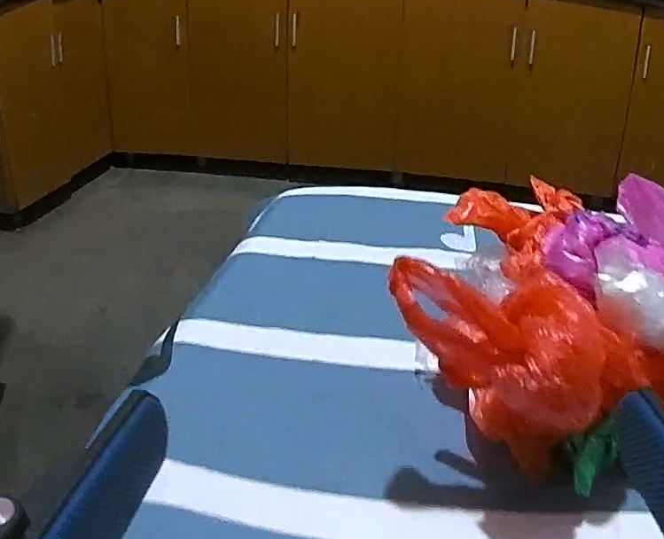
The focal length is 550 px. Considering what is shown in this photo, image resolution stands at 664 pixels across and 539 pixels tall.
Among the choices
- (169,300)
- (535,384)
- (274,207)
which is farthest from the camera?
(169,300)

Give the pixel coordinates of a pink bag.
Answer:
(650, 227)

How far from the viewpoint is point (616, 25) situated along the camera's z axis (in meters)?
1.381

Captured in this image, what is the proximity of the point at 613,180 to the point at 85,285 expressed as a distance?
5.437ft

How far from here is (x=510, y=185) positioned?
1.761m

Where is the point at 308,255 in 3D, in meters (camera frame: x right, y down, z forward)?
(-0.020, -0.012, 0.462)

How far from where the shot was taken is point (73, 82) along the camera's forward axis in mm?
1686

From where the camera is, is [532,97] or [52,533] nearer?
[52,533]

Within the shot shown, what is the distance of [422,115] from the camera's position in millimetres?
1689

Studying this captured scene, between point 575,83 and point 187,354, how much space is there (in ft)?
5.159

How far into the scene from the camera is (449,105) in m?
1.654

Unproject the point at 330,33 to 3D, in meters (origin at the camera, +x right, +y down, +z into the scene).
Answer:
(-0.018, -0.748, 1.620)

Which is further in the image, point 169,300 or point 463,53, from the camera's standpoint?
point 463,53

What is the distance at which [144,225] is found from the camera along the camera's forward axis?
164.1cm

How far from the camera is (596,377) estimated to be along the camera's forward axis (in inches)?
7.61

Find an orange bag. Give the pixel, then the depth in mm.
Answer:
[522, 359], 208 mm

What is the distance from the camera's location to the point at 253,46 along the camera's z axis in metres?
1.694

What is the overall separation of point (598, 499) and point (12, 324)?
1.338 m

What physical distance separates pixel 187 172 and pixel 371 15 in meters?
0.915
